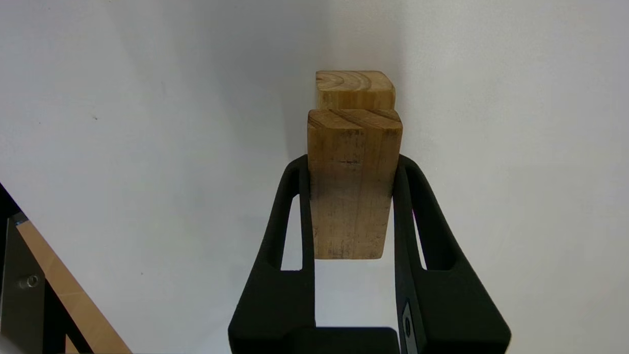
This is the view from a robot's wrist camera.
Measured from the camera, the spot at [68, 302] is 28 centimetres away.
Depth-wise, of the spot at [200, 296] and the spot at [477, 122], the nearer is the spot at [477, 122].
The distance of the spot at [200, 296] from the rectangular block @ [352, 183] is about 14 centimetres.
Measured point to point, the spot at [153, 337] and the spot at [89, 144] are 14 centimetres apart.
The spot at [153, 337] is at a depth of 22 centimetres.
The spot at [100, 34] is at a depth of 13 centimetres.
